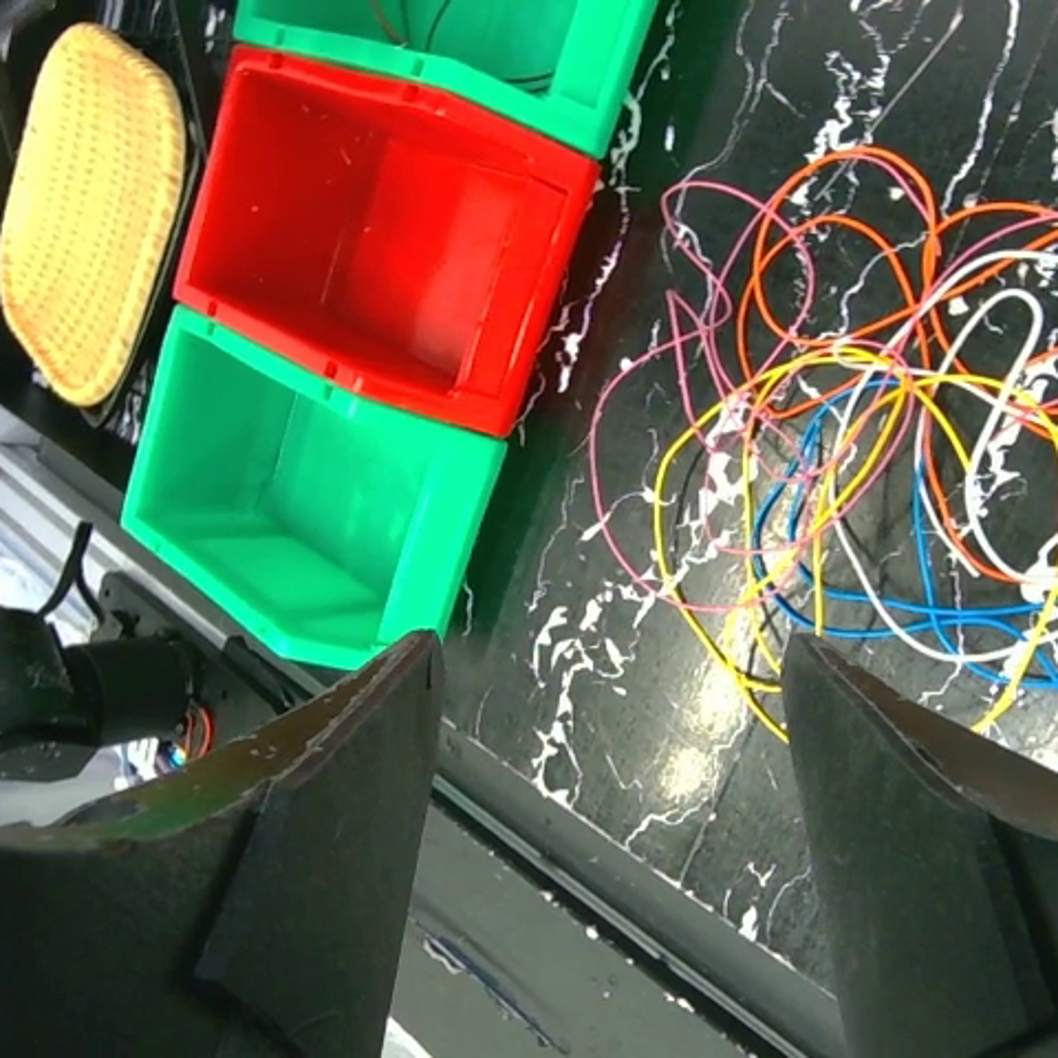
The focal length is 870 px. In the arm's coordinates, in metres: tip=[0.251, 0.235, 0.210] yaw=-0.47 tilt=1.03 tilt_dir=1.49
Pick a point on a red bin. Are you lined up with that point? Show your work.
Red bin: at (382, 234)
Spot straight below the gripper: (891, 610)
Gap right in the picture ≈ -0.255 m
Gap up in the picture ≈ 0.191 m
Picture right, in the arm's axes = (cos(yaw), sin(yaw)) = (cos(-0.47), sin(-0.47)) = (0.892, -0.453)
Picture up, in the arm's axes = (-sin(yaw), cos(yaw)) = (0.453, 0.892)
Move = gap right × picture right + gap up × picture up = -0.255 × (0.892, -0.453) + 0.191 × (0.453, 0.892) = (-0.141, 0.286) m
Goal = tip + move = (0.251, 0.235) + (-0.141, 0.286) = (0.110, 0.521) m
Length of the move = √((-0.141)² + 0.286²) = 0.319 m
Lined up (within 0.02 m)? 0.319 ≥ 0.02, so no
